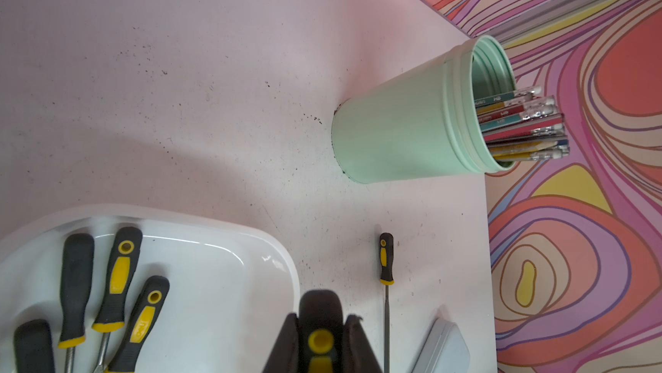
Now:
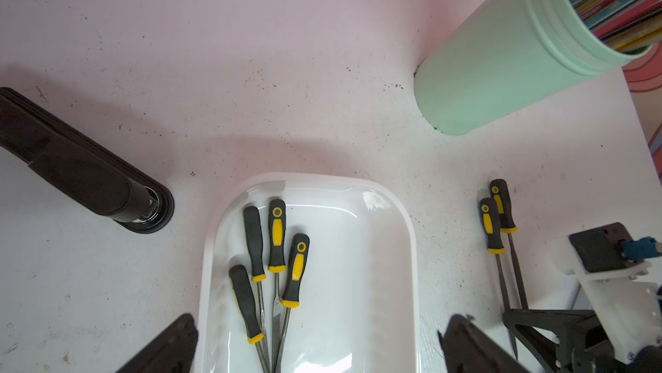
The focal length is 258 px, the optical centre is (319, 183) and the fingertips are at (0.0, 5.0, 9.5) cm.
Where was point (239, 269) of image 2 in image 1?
[36, 330]
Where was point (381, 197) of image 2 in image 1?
[272, 249]
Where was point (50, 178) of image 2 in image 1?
out of view
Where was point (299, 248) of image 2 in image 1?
[151, 298]
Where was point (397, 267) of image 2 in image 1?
[274, 330]
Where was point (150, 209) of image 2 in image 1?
out of view
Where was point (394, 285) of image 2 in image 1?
[266, 349]
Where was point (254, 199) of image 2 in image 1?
[90, 224]
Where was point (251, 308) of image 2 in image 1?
out of view
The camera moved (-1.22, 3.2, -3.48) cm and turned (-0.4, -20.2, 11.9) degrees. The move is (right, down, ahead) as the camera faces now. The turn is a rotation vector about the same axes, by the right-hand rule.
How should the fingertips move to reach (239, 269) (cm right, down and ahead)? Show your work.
Match in image 1: (36, 330)
Lens distortion: small
With the camera's turn undone = (36, 330) rotated by (0.4, 20.2, -11.9) degrees = (210, 329)
Disparity in y = 329 - 269 = 60 px
Pixels from centre = 329 - 183 = 146 px
Depth = (focal length * move down - pixels from centre * move ahead) / disparity = (258 * 3.2 - 146 * (-3.48)) / 60 = (825.6 - (-508.08)) / 60 = 1333.68 / 60 = 22.2 cm
Right of the camera ≈ -6.9 cm
Down from the camera ≈ 6.9 cm
From the fingertips = (right, down, depth) - fingertips = (-6.9, 6.9, 22.2) - (0.0, 5.0, 9.5) = (-6.9, 1.9, 12.7) cm
Between the fingers? no
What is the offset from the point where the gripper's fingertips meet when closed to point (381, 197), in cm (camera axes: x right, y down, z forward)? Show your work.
Match in image 1: (272, 249)
Lens distortion: small
With the camera's turn undone = (272, 249) rotated by (0.4, 20.2, -11.9) degrees = (378, 246)
Disparity in y = 246 - 197 = 49 px
Pixels from centre = 246 - 183 = 63 px
Depth = (focal length * move down - pixels from centre * move ahead) / disparity = (258 * 3.2 - 63 * (-3.48)) / 49 = (825.6 - (-219.24)) / 49 = 1044.84 / 49 = 21.3 cm
Right of the camera ≈ 5.1 cm
Down from the camera ≈ 1.0 cm
From the fingertips = (right, down, depth) - fingertips = (5.1, 1.0, 21.3) - (0.0, 5.0, 9.5) = (5.1, -4.0, 11.8) cm
Between the fingers? no
